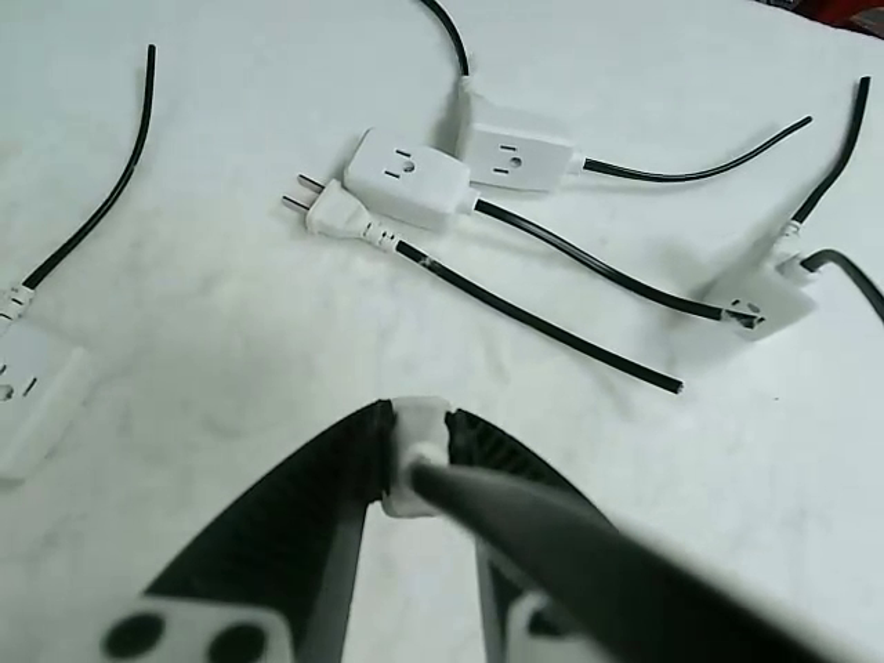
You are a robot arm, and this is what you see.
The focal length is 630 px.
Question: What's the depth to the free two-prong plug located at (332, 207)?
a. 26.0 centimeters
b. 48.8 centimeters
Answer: a

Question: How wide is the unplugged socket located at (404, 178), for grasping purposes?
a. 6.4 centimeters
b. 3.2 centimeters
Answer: b

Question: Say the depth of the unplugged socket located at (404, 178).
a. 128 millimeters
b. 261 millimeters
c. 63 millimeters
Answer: b

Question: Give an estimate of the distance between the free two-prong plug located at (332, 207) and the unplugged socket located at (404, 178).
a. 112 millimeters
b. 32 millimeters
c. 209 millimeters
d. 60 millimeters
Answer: b

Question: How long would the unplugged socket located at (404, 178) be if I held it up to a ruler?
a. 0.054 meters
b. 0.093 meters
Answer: a

